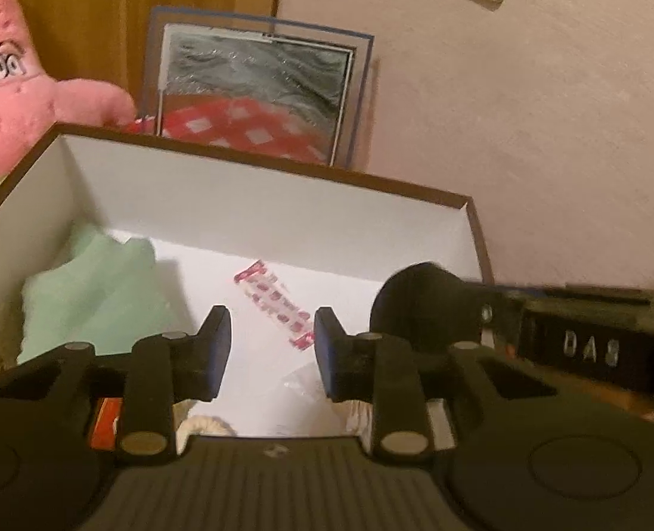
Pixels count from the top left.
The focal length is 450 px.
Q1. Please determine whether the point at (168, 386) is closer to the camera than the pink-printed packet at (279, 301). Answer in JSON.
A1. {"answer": true}

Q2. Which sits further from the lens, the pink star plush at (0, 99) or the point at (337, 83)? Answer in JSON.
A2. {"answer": "point at (337, 83)"}

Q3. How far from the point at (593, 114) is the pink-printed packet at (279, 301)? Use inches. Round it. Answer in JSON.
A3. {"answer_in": 12}

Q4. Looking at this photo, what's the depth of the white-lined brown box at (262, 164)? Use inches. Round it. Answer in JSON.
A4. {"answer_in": 13}

